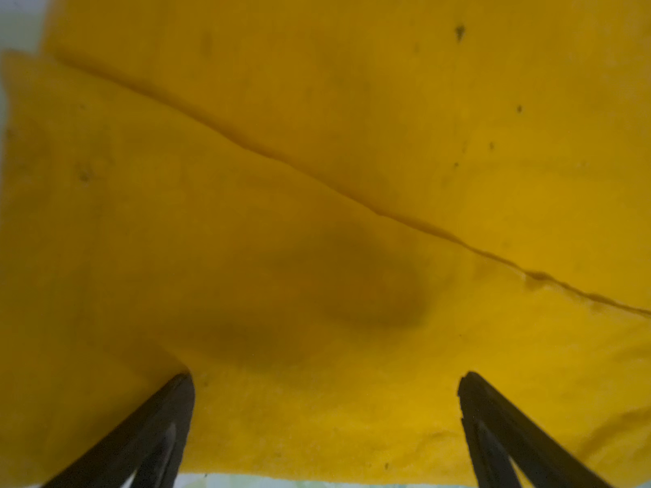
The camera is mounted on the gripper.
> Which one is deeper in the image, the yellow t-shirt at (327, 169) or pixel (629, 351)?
pixel (629, 351)
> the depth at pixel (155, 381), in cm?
9.4 centimeters
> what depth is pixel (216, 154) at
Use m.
0.079 meters
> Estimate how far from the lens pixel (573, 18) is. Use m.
0.099 meters
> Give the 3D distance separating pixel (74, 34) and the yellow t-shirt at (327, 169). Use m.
0.072 meters
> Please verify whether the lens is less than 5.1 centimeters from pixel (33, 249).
no
